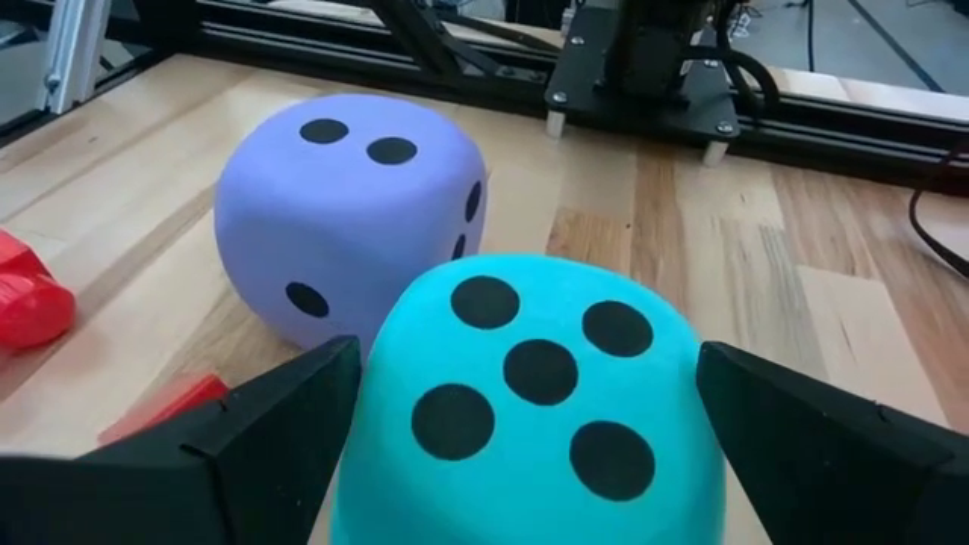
If the purple die at (345, 205) and the teal die at (529, 407) swapped places, would the purple die at (345, 205) end up farther from the camera than it is now?
no
Once the picture is rotated 180 degrees, which would have the smaller top-origin y pixel value, the teal die at (529, 407) or the purple die at (345, 205)?
the teal die
If a portrait-mode effect kept the foreground crisp and blurred the background, which of the purple die at (345, 205) or the teal die at (529, 407) would end up sharper?
the teal die
Scanning the image column by column from right to left, which do you reach first, the teal die at (529, 407) or the purple die at (345, 205)?
the teal die
Would moving the gripper rightward in the image take it from the teal die at (529, 407) toward the purple die at (345, 205)?
no
